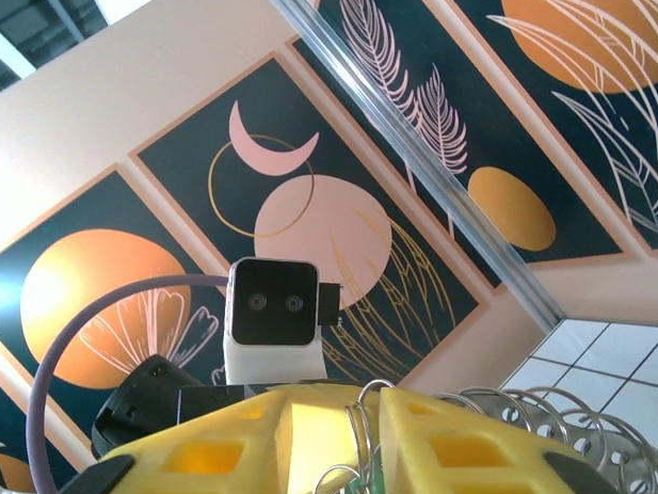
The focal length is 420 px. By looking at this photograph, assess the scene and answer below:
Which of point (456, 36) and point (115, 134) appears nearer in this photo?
point (456, 36)

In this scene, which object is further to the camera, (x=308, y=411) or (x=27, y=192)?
(x=27, y=192)

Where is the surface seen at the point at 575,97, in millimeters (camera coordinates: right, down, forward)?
(284, -172, 486)

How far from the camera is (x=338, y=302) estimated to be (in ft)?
0.718

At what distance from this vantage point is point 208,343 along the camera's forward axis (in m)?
0.712

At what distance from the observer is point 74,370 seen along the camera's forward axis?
668 millimetres

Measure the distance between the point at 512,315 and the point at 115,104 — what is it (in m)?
0.821

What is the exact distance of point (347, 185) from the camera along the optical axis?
788 millimetres

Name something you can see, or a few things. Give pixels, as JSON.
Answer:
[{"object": "key", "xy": [366, 492]}]

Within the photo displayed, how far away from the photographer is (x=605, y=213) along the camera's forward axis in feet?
1.852

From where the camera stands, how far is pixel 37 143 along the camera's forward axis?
0.690 metres

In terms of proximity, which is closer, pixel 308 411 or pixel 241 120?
pixel 308 411

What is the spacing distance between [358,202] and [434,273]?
0.197 meters

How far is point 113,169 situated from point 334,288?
0.635 metres

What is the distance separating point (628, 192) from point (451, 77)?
28.2 cm

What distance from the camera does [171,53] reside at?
749mm

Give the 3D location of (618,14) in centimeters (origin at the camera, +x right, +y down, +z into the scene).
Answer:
(27.1, -21.8, 39.7)

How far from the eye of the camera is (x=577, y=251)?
657 millimetres
